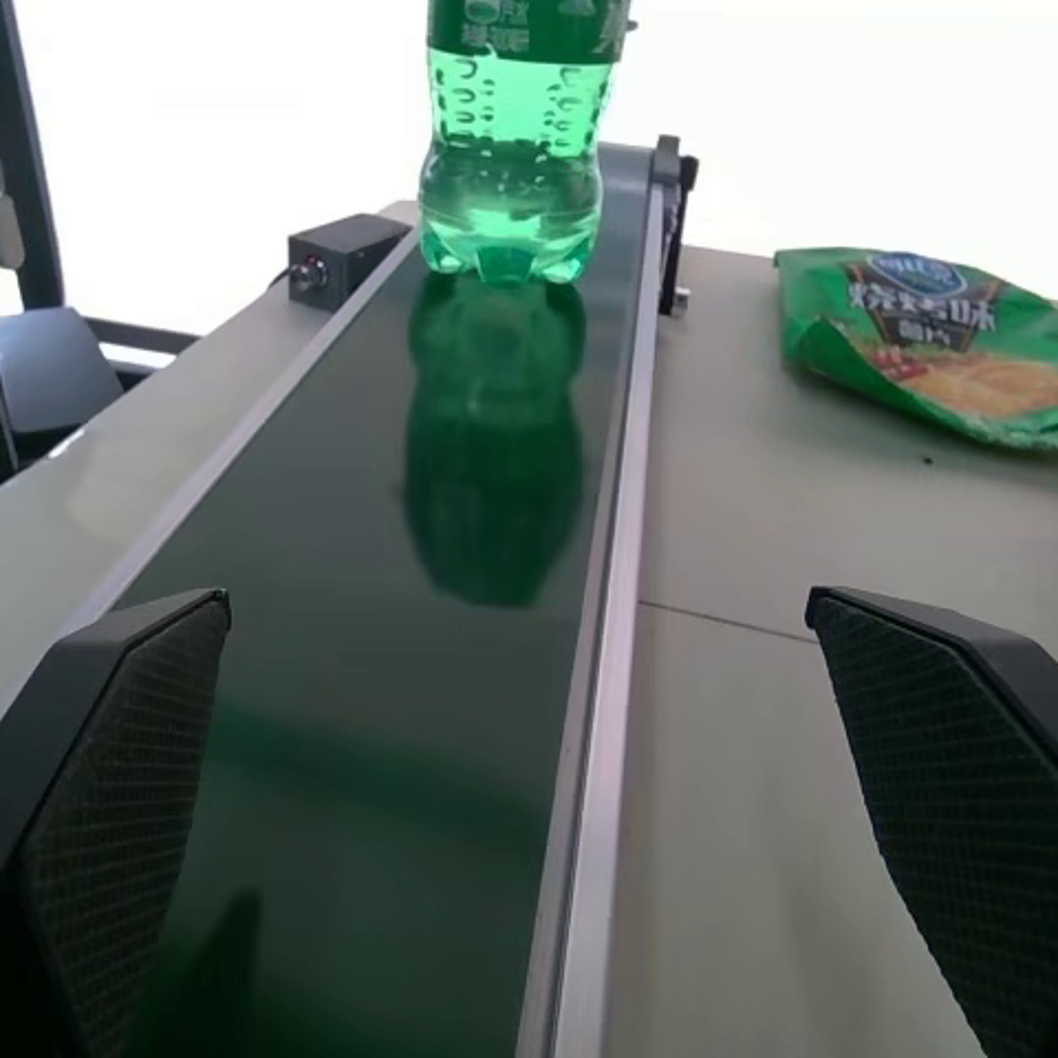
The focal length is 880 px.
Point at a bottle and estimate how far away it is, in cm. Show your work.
Location: (510, 131)
Endpoints: (433, 135), (596, 142)
Apparent size = sqrt((596 - 433)**2 + (142 - 135)**2) = 163 px
Actual size ~ 5.3 cm
Depth = focal length * actual size / apparent size = 880 * 5.3 / 163 = 28.6 cm
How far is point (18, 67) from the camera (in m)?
0.91
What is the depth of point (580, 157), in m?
0.28
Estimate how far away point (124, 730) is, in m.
0.07
